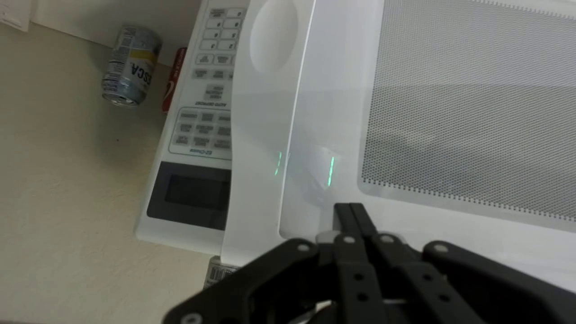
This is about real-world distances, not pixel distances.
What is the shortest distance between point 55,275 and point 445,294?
0.578m

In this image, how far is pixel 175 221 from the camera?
24.9cm

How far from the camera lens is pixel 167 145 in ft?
0.862

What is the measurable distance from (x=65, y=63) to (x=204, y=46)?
0.394 meters

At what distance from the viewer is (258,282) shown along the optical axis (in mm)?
97

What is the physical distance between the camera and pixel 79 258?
1.651 ft

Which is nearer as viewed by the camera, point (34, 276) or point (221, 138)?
point (221, 138)

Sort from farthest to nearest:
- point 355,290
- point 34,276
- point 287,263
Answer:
point 34,276, point 287,263, point 355,290

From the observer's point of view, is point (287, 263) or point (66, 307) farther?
point (66, 307)

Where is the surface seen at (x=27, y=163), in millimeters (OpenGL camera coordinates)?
(-393, -2, -495)

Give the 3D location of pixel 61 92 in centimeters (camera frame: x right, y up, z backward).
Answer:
(-36.1, 10.9, -52.3)

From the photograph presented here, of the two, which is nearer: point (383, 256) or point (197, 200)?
point (383, 256)

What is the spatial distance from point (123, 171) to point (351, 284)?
1.773 feet

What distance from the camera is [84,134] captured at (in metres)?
0.527

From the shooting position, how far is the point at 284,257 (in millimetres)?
106

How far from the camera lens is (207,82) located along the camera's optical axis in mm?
266

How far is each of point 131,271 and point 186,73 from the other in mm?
396

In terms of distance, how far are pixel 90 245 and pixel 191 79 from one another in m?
0.386

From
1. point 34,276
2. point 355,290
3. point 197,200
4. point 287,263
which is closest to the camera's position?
point 355,290

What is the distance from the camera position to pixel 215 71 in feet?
0.873

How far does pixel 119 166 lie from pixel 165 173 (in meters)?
0.332

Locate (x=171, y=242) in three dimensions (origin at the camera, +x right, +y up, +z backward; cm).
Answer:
(-8.9, -6.0, -24.7)

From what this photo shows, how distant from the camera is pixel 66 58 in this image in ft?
1.749
